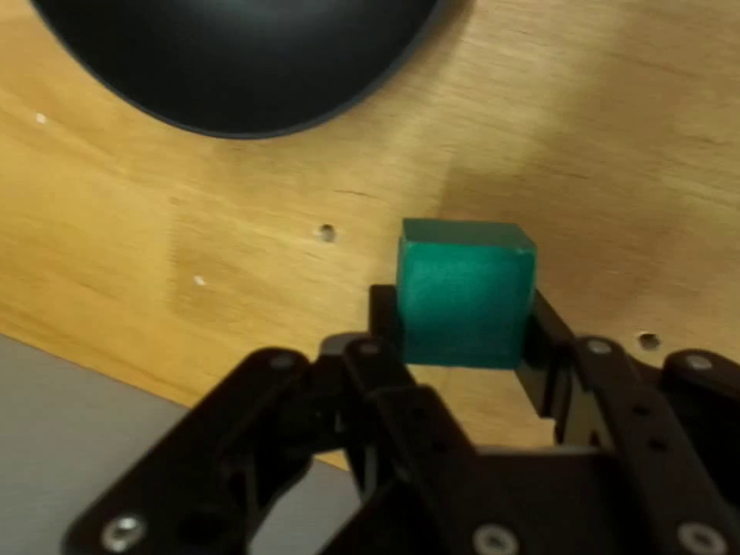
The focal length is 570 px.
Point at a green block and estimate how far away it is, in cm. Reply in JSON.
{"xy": [467, 260], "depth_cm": 14.4}
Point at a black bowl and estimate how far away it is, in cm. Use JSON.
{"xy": [244, 68], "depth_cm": 23.9}
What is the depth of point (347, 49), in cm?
22.7
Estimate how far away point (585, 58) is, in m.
0.219
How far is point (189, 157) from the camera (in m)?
0.293
